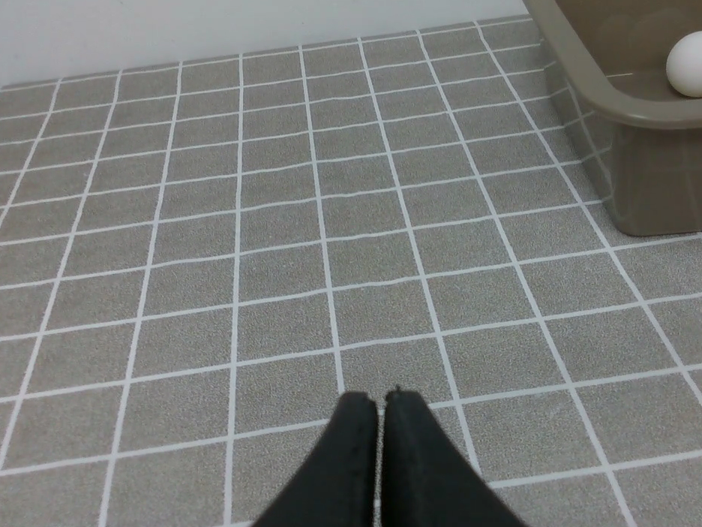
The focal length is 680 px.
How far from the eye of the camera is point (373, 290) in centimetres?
33.7

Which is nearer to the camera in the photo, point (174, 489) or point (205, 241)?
point (174, 489)

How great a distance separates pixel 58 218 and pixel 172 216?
0.227 ft

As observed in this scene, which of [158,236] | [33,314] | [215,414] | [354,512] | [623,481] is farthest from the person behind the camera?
[158,236]

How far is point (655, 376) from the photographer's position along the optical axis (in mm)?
283

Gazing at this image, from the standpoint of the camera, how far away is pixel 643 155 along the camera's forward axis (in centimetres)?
29.8

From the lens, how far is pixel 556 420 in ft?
0.892

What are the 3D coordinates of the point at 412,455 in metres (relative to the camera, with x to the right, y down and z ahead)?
(0.008, 0.026, 0.091)

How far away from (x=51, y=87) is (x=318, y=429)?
39.8 cm

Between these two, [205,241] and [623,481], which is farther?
[205,241]

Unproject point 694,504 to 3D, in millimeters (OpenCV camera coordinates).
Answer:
(123, 87, 241)

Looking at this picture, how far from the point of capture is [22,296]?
0.358 m

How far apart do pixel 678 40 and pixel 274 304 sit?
329 millimetres

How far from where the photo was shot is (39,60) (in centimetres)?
54.5

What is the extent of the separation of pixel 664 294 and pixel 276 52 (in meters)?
0.362

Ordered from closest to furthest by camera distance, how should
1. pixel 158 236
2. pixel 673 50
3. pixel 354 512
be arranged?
pixel 354 512, pixel 158 236, pixel 673 50

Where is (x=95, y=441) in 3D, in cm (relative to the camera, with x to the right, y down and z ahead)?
(-10.7, 7.5, 28.5)

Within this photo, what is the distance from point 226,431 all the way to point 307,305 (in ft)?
0.252

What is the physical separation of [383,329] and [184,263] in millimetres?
120

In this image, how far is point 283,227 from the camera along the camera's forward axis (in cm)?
38.2

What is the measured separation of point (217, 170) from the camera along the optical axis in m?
0.432

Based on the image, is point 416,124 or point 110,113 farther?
point 110,113

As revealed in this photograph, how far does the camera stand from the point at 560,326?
308 mm
